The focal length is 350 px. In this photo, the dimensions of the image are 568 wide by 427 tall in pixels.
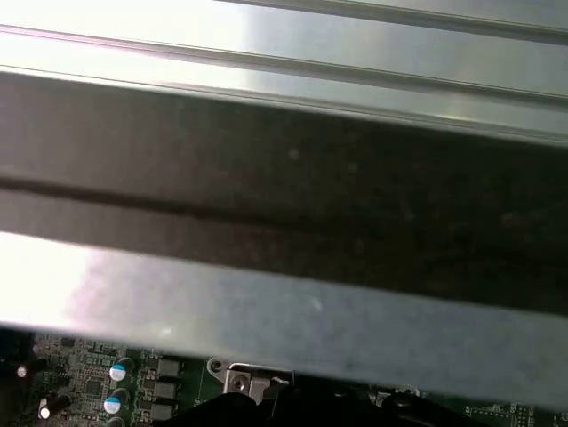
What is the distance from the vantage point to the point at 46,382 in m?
0.17

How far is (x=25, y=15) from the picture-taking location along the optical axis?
20.5cm

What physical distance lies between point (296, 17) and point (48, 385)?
0.764 ft

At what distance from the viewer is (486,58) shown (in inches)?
7.66

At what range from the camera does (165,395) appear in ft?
0.53

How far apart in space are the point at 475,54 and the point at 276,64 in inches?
4.36

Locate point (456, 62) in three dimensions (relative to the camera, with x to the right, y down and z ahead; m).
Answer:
(0.096, -0.084, 0.196)

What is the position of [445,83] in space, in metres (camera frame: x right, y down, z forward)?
(0.090, -0.073, 0.196)

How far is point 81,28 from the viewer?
8.04 inches

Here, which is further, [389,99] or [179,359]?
[389,99]

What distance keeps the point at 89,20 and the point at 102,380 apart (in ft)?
0.65

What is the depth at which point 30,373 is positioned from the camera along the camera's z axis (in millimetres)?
163

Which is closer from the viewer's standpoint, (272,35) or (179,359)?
(179,359)

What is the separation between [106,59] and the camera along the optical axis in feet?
0.67

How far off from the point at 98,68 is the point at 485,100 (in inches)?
8.74

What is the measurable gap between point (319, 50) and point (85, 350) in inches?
7.88

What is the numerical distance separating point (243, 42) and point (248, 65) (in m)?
0.01

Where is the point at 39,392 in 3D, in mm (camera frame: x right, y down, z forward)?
(-120, 88, 169)

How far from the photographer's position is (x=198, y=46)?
202 millimetres

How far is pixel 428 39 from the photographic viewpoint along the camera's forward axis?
7.73 inches

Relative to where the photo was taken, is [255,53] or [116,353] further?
[255,53]
